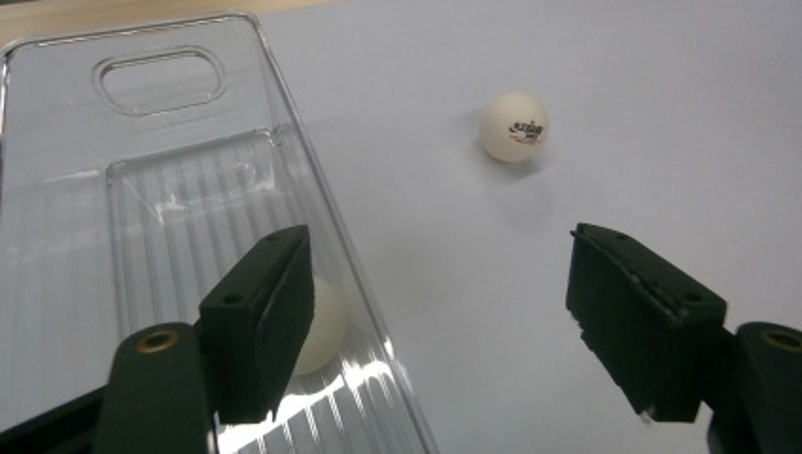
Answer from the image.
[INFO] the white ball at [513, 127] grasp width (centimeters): 3.6
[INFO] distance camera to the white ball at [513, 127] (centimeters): 22.1
